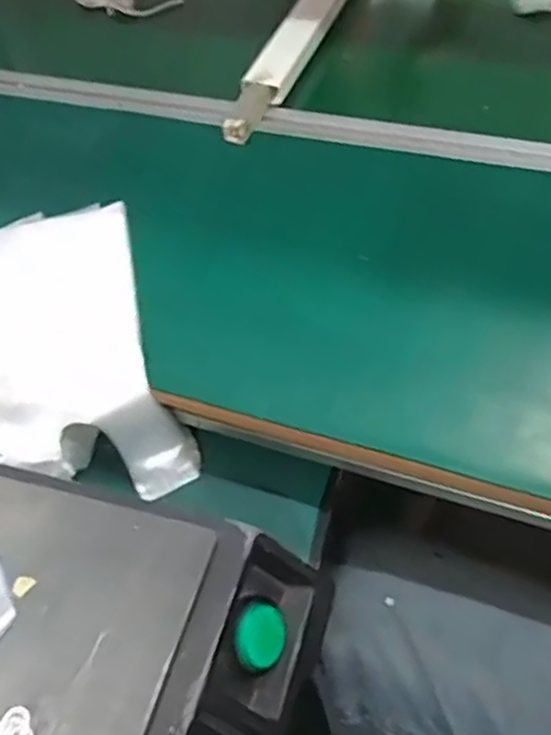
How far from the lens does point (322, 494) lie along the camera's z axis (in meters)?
0.520

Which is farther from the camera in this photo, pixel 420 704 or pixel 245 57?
pixel 245 57

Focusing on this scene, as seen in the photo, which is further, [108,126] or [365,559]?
[108,126]

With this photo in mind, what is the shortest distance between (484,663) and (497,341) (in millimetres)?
225

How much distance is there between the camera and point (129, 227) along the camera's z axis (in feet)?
1.911

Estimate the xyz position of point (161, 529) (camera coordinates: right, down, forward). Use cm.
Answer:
(-6.7, 9.5, 42.1)

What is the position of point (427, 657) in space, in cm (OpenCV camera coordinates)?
(10.8, 20.6, 51.5)

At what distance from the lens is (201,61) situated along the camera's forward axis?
2.753 feet

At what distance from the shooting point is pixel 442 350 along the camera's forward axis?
497 millimetres

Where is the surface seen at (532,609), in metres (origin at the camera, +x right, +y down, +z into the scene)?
(0.185, 0.174, 0.522)

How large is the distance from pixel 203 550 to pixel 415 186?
368 millimetres

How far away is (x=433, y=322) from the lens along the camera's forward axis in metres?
0.509

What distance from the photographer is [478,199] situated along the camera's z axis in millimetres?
601

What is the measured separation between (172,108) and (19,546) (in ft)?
1.469

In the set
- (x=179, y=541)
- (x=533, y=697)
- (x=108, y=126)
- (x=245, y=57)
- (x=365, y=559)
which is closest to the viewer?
(x=179, y=541)

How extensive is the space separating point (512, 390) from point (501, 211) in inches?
7.47

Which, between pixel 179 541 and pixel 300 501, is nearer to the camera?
pixel 179 541

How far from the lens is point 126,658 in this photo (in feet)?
1.233

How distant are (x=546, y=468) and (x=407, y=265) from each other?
187mm

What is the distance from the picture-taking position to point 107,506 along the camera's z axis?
43.5 cm

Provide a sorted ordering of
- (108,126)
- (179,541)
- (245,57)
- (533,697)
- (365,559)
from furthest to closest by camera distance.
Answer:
(245,57) → (108,126) → (365,559) → (533,697) → (179,541)

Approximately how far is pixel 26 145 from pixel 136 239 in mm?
264

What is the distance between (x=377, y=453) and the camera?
45.4cm
